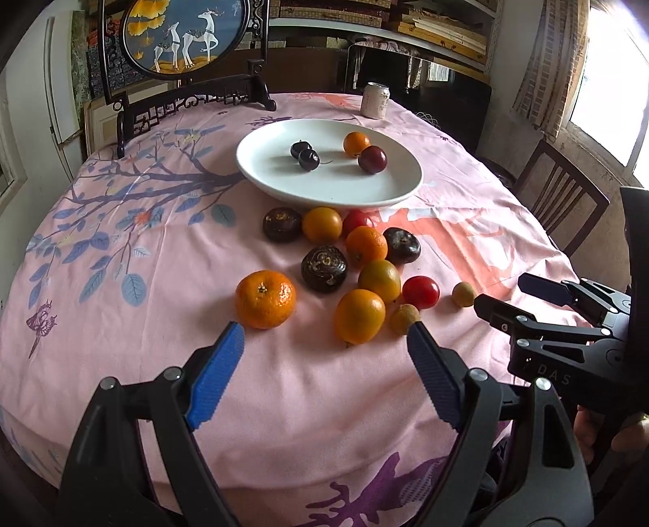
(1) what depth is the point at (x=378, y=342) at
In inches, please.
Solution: Around 7.2 inches.
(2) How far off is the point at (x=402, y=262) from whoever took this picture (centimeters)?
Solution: Looks like 23.0 centimeters.
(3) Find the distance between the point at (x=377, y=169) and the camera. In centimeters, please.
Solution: Estimated at 32.2 centimeters.
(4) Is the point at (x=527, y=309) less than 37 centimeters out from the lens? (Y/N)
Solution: Y
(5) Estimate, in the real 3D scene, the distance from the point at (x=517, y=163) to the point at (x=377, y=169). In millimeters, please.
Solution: Close to 1467 millimeters.
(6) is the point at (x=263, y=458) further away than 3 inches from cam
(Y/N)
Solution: Y
